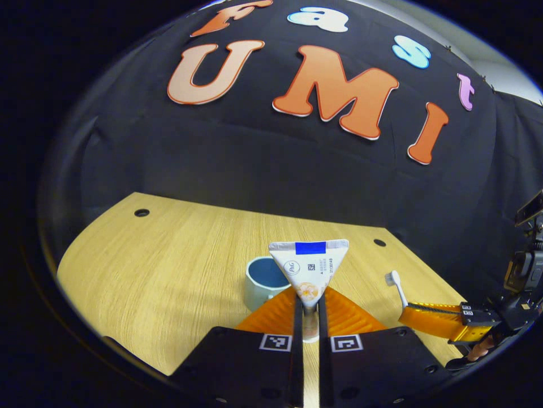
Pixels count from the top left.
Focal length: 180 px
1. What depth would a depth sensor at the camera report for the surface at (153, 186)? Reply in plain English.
0.625 m from the camera.
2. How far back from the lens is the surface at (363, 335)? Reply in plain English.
Roughly 0.055 m.
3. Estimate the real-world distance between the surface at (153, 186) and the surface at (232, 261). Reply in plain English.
About 0.507 m.
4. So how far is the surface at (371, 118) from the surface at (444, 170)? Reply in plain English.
It's about 0.434 m.
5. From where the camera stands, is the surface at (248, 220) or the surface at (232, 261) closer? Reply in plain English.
The surface at (232, 261) is closest.
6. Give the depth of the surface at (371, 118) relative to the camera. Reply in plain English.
Approximately 0.489 m.
